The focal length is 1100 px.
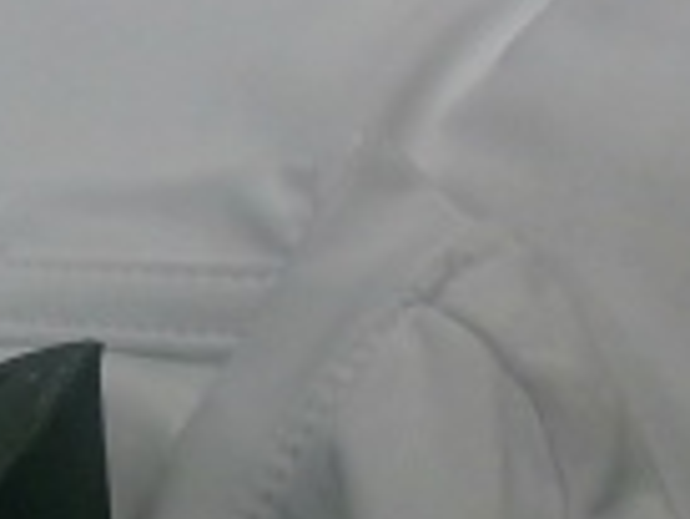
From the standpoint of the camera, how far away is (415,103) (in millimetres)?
127

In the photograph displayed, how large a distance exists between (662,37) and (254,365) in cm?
6.5

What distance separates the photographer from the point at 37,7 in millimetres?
154

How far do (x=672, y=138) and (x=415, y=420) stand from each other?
4.7cm

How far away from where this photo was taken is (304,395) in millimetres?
90

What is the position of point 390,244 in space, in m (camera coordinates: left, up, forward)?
(-0.004, 0.001, 0.096)

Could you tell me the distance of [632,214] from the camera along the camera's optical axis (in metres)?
0.107

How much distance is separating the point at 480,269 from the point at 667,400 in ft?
0.068

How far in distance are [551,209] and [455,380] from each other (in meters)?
0.027

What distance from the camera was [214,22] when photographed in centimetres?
14.7

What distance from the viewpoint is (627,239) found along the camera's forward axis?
0.345ft

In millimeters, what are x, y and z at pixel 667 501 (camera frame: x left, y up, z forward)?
(-27, -20, 90)

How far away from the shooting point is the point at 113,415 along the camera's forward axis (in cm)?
10.3

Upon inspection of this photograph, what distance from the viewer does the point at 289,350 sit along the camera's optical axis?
0.304 feet

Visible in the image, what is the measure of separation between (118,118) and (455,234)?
0.187ft

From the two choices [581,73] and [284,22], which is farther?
[284,22]

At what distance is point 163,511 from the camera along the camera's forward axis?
9.0 cm

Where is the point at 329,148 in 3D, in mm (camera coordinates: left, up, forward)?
(2, 12, 124)
